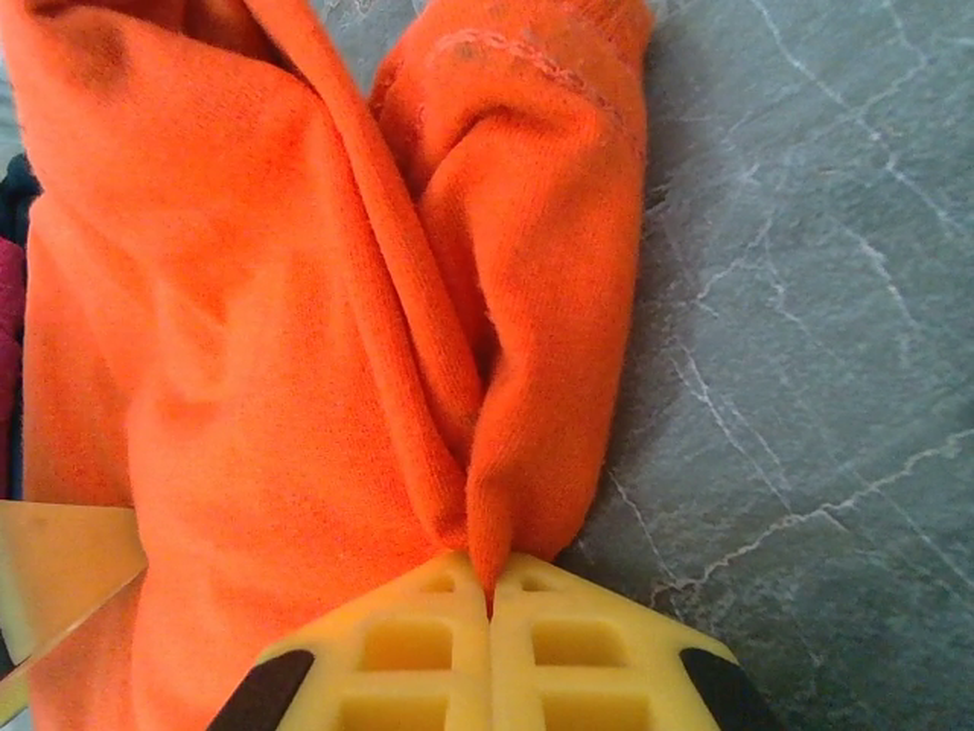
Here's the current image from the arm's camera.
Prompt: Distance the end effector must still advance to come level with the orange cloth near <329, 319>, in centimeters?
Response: 2.4 cm.

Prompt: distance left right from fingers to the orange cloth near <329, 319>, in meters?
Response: Left: 0.028 m.

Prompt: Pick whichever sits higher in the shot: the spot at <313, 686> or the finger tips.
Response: The finger tips.

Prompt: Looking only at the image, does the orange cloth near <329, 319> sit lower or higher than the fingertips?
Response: Higher.

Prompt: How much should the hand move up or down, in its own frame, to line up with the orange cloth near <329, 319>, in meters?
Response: Up: 0.035 m.

